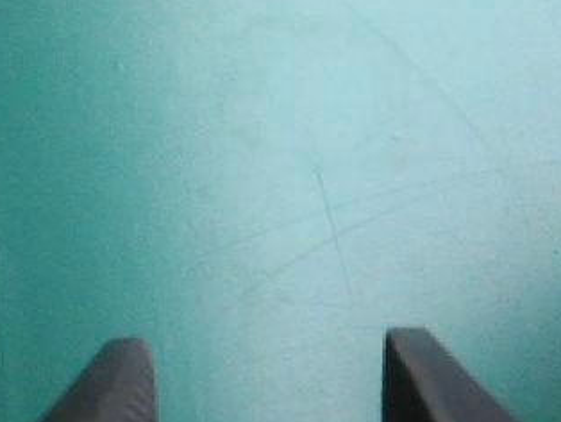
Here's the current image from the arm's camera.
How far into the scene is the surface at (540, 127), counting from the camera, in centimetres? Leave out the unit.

43.2

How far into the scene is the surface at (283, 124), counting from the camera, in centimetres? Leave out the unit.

42.6

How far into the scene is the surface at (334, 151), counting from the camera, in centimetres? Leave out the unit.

42.4

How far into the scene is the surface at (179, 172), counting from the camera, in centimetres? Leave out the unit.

41.7

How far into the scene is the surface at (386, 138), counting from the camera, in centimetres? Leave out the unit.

42.7

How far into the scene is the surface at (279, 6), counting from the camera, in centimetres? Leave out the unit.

44.5

